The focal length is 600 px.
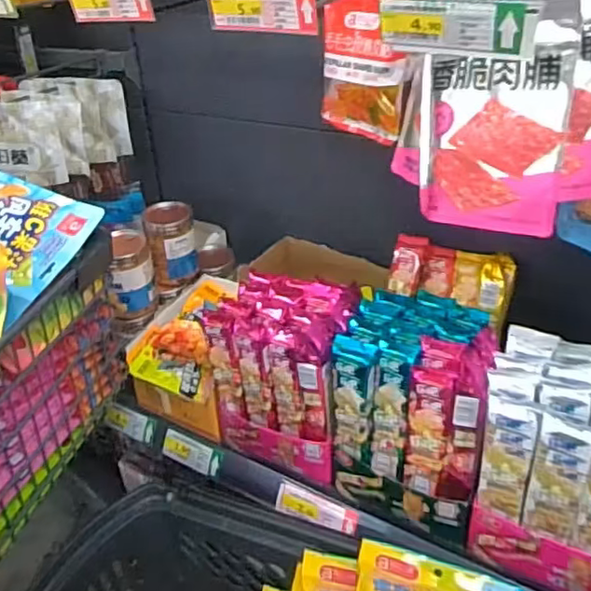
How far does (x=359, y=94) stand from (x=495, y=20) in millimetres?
328

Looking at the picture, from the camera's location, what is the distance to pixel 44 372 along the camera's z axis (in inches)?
25.14

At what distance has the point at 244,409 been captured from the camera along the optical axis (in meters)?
0.780

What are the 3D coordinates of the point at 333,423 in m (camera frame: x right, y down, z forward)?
(0.039, 0.144, 0.735)

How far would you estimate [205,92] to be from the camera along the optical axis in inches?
39.38

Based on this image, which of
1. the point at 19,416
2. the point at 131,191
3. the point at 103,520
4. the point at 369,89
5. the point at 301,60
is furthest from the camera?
the point at 131,191

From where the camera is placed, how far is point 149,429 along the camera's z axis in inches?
35.62

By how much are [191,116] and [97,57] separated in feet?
0.638

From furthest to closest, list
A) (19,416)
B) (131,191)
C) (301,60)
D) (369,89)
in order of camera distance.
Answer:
(131,191) > (301,60) > (369,89) > (19,416)

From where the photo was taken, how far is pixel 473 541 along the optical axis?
2.346ft

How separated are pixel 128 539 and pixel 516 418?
1.648 feet

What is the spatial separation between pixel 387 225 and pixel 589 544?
539 mm

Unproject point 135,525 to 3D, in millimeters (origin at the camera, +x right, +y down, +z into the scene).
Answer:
(-211, 296, 809)

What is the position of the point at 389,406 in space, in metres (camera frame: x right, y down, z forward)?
(0.098, 0.117, 0.700)

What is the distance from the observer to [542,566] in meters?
0.677

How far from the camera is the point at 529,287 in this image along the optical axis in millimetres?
873

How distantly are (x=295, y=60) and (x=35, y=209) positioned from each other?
0.475 m

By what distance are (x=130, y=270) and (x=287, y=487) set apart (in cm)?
35.8

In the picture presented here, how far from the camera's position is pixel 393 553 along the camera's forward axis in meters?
0.713

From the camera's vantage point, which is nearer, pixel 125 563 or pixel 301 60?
pixel 125 563

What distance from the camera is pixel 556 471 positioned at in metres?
0.613

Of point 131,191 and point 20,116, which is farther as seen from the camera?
point 131,191

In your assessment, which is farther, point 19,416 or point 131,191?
point 131,191
